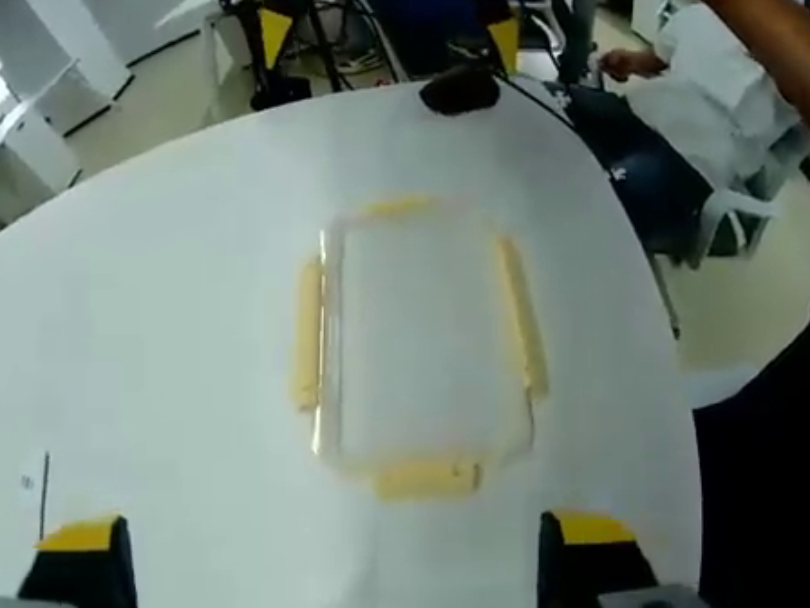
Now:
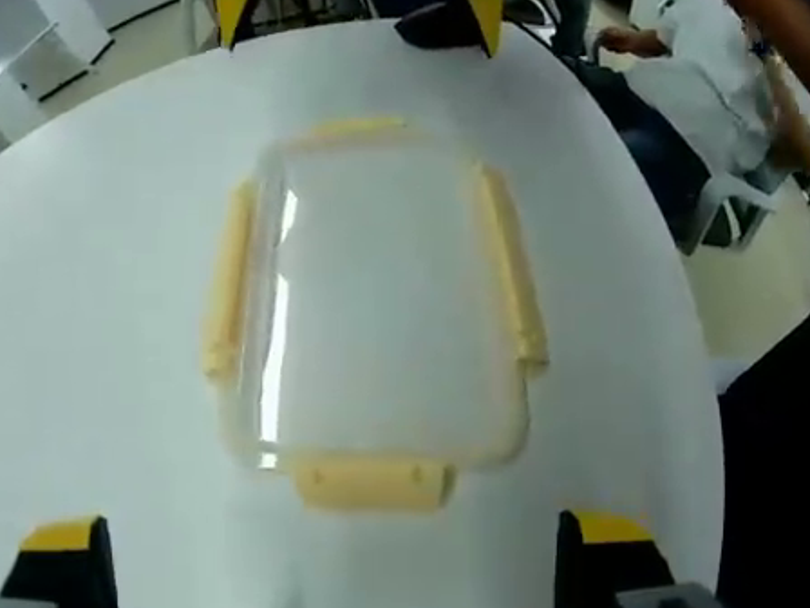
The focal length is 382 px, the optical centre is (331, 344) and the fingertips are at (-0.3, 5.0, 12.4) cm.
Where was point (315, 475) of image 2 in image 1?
[385, 476]
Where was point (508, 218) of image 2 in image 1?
[518, 279]
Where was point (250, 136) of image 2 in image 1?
[309, 209]
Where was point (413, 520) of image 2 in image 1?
[453, 504]
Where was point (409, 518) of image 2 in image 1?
[450, 502]
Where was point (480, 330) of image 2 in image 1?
[496, 365]
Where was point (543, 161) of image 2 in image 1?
[551, 218]
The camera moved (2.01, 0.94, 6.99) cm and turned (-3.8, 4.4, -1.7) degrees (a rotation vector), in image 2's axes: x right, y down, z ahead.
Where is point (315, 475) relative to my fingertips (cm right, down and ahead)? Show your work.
Same point in image 1: (385, 476)
Lens distortion: too large to triangulate
Estimated depth ≈ 16.4 cm
Right of the camera ≈ -0.7 cm
Down from the camera ≈ 5.8 cm
Offset = (right, down, depth) - fingertips = (-0.7, 5.8, 16.4) - (-0.3, 5.0, 12.4) = (-0.4, 0.8, 4.0) cm
Would closing now pinch that exact spot? no
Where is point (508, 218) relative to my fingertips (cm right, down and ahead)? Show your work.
Same point in image 1: (518, 279)
Lens distortion: too large to triangulate
Estimated depth ≈ 19.0 cm
Right of the camera ≈ 10.0 cm
Down from the camera ≈ -7.1 cm
Offset = (right, down, depth) - fingertips = (10.0, -7.1, 19.0) - (-0.3, 5.0, 12.4) = (10.3, -12.1, 6.6) cm
Would closing now pinch that exact spot? no
